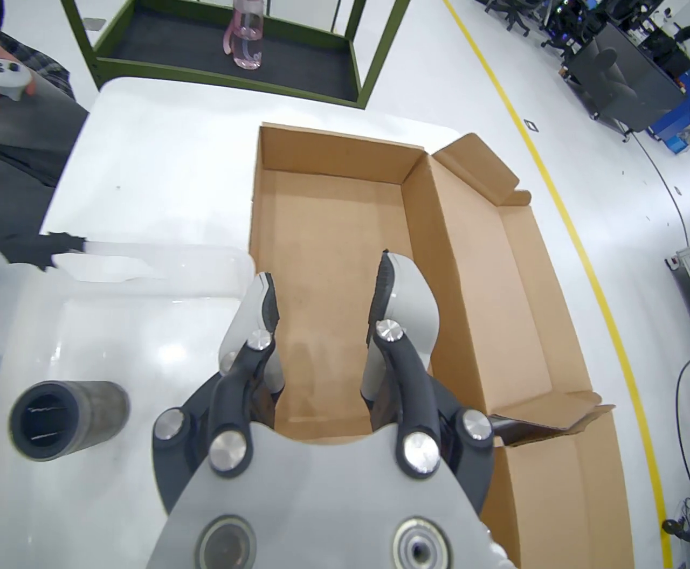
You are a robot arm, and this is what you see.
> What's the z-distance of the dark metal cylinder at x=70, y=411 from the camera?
160 mm
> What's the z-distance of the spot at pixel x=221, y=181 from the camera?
330 mm
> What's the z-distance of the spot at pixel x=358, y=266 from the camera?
325 mm
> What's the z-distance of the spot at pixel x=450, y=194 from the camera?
331 mm
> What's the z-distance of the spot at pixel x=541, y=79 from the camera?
2350 mm
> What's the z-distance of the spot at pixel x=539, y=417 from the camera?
226 mm
